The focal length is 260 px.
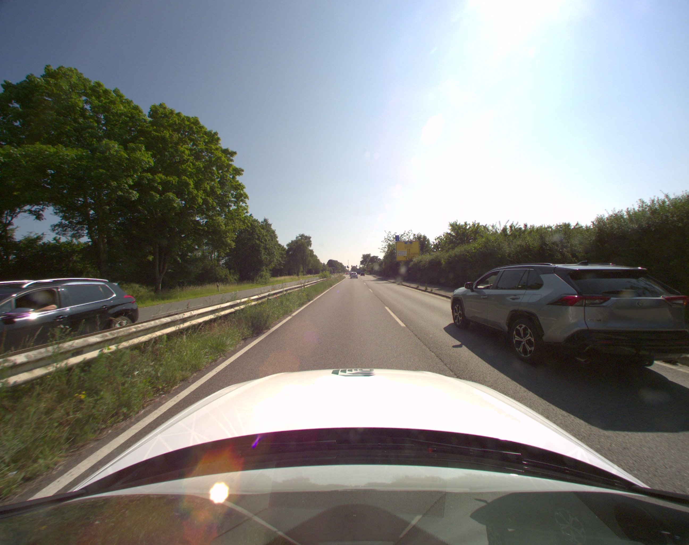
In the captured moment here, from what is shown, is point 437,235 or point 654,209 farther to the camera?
point 437,235

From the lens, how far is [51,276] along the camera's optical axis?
23.2 metres

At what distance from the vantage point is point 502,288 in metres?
5.60

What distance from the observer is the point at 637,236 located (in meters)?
7.48

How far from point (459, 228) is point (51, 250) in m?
38.3

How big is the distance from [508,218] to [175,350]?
2007 cm

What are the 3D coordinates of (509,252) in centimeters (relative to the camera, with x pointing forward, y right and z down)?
(1373, 851, -96)

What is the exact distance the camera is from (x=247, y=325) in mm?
6618

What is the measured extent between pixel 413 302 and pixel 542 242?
20.3 ft

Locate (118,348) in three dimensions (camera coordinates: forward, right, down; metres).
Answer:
(3.59, -3.21, 1.06)

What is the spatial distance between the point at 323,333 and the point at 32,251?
31.6m

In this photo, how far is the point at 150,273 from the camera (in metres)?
24.9

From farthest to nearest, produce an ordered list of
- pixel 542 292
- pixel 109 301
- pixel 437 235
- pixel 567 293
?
pixel 437 235, pixel 109 301, pixel 542 292, pixel 567 293

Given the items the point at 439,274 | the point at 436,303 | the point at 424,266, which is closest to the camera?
the point at 436,303

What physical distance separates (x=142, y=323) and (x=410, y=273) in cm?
3492

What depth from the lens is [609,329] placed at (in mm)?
2954

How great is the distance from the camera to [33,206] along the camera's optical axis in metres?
15.1

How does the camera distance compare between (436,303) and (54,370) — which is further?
(436,303)

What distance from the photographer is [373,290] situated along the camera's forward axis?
64.9 ft

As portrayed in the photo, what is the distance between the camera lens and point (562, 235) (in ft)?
35.2

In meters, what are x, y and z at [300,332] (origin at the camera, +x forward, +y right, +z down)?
(6.58, -1.24, 1.56)

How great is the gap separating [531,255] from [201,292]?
2809 cm

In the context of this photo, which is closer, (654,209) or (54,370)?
(54,370)
